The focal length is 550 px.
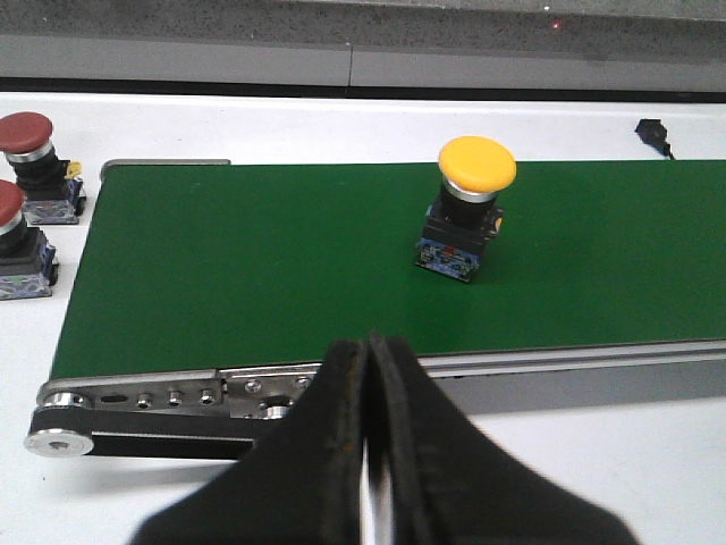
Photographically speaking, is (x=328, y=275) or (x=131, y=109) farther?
(x=131, y=109)

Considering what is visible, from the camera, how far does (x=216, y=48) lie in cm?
49.8

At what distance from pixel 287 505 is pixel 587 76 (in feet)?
1.941

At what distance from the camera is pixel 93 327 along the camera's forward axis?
0.905 feet

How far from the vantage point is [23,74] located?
505mm

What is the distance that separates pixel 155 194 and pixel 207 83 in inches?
8.98

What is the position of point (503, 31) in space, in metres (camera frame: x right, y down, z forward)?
(0.126, -0.196, 0.508)

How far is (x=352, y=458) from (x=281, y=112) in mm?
480

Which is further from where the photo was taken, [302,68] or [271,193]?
[302,68]

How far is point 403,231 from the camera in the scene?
1.112 feet

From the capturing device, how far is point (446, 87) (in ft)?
1.841

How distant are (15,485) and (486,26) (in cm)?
48.2

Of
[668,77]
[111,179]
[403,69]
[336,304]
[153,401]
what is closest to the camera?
[153,401]

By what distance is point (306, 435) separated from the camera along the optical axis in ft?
0.255

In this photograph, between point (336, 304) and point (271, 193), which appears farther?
point (271, 193)

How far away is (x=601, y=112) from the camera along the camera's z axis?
571 millimetres

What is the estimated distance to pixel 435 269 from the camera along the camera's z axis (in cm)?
31.7

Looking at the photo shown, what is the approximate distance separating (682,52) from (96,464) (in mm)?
596

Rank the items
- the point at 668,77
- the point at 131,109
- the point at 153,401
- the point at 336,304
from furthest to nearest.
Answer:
the point at 668,77 > the point at 131,109 > the point at 336,304 > the point at 153,401

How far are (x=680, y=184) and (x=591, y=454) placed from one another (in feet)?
0.644

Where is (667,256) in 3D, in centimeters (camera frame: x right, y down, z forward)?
(18.5, 0.5, 34.3)

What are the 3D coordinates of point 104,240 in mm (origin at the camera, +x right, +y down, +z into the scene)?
(-145, -4, 313)

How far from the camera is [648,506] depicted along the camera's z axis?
31.2cm
